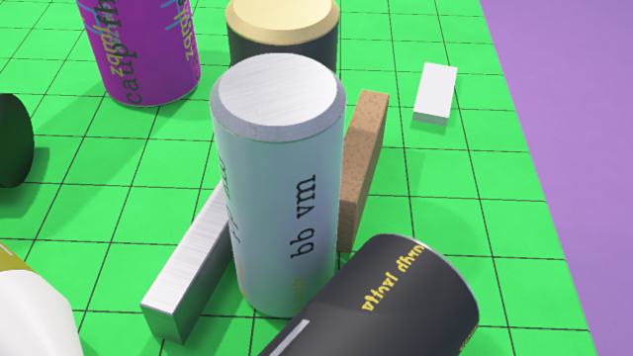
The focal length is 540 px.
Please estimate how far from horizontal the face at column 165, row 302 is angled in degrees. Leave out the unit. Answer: 0
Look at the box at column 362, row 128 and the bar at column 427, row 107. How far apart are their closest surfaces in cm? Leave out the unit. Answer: 3.7
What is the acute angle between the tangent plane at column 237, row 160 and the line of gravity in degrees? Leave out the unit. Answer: 0
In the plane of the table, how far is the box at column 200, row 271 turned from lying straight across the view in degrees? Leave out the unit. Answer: 71
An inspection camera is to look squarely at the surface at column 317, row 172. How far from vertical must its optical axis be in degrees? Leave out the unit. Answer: 90
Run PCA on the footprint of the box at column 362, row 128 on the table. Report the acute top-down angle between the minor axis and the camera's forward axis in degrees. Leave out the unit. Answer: 74
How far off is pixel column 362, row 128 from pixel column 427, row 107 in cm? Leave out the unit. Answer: 9.3
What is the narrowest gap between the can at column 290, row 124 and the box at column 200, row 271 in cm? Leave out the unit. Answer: 0.8
